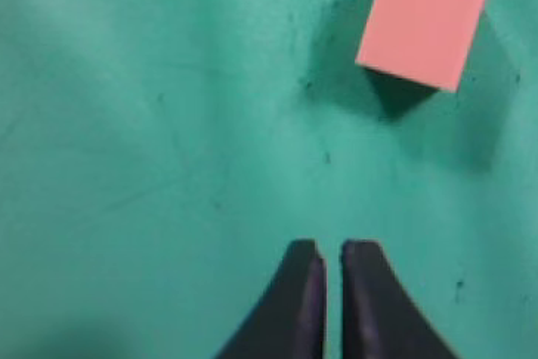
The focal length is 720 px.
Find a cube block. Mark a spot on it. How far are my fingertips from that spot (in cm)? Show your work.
Where the fingertips would meet: pixel (327, 242), depth ≈ 12.1 cm
Cube block: pixel (420, 24), depth ≈ 21.0 cm
Ahead = object depth - fingertip depth = 21.0 - 12.1 = 8.9 cm
Right of the fingertips ≈ 2.6 cm
Down from the fingertips ≈ -4.5 cm
Total distance = sqrt(ahead^2 + right^2 + down^2) = sqrt(8.9^2 + 2.6^2 + (-4.5)^2) = 10.3 cm
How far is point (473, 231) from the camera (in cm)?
24.4
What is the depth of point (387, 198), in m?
0.245
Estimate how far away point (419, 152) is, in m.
0.243
